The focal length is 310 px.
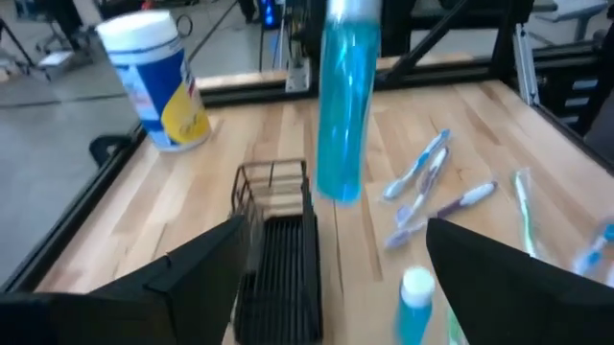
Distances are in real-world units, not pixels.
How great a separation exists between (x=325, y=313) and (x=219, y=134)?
445 millimetres

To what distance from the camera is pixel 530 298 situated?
63mm

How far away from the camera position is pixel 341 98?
13.3 centimetres

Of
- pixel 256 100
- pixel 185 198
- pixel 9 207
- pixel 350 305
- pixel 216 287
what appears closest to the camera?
pixel 216 287

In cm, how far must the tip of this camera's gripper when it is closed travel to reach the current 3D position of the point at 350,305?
25.9

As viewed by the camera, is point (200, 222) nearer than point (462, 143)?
Yes

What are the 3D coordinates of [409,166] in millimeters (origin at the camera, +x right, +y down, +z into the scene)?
(160, -15, 501)

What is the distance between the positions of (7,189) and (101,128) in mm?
775

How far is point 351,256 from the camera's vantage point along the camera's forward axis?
1.253ft

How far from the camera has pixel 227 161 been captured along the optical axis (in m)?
0.567

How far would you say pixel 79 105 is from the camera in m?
3.064

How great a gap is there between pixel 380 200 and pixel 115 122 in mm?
2912

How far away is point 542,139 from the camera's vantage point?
0.519 m

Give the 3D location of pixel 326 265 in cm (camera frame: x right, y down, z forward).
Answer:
(2.0, 10.9, 37.6)

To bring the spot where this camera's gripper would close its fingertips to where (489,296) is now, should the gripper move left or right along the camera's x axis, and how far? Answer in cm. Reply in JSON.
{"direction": "right", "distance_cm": 3.4}

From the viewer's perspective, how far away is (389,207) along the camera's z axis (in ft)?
1.433

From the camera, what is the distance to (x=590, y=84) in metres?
0.718

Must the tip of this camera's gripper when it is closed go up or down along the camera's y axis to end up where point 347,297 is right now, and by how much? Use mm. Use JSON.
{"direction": "down", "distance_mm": 116}

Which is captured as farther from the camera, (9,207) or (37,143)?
(37,143)

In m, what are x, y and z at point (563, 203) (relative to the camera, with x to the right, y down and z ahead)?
(0.335, 0.037, 0.406)

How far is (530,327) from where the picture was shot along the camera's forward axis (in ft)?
0.209

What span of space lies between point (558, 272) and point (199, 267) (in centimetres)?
8.0

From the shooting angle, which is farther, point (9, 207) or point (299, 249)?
point (9, 207)

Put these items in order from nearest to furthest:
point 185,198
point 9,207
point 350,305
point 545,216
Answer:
point 350,305 < point 545,216 < point 185,198 < point 9,207

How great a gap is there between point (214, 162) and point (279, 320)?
13.39 inches

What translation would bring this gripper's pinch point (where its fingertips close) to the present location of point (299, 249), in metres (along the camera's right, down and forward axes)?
(-0.022, 0.072, 0.272)

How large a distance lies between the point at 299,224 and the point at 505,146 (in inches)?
14.65
